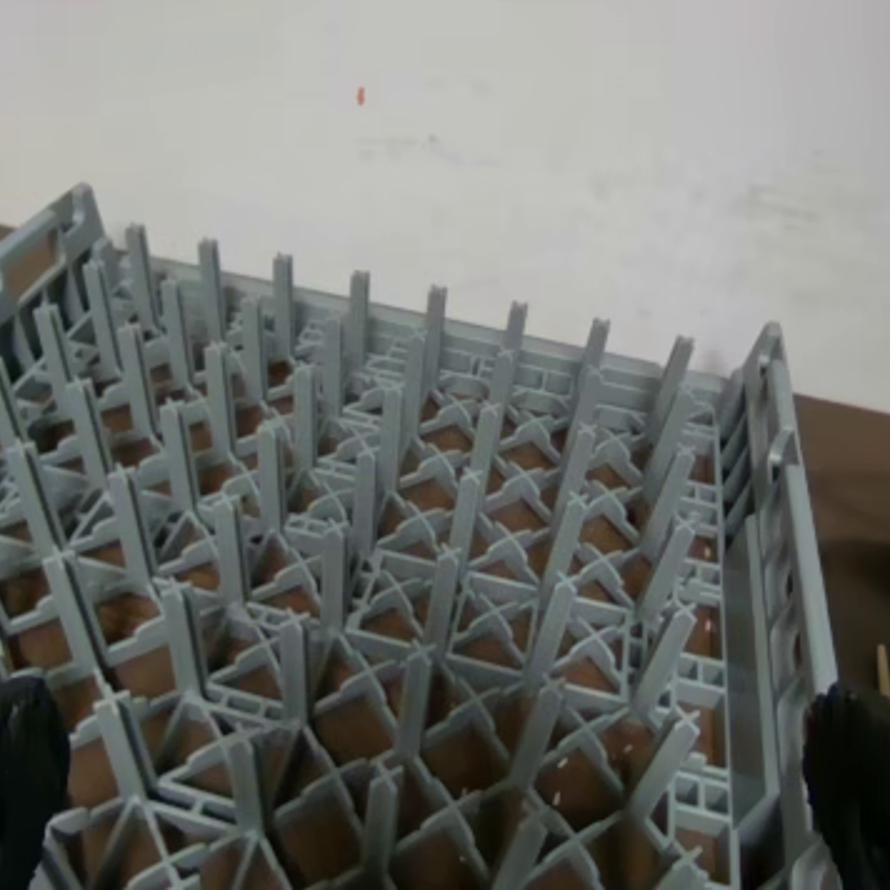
How far would my fingertips travel in a straight line to get to the square grey plastic dish rack near (x=383, y=553)? Measure in mm. Reply in plain English. -> The Euclidean distance from the gripper fingertips to the square grey plastic dish rack near (x=383, y=553) is 360 millimetres.
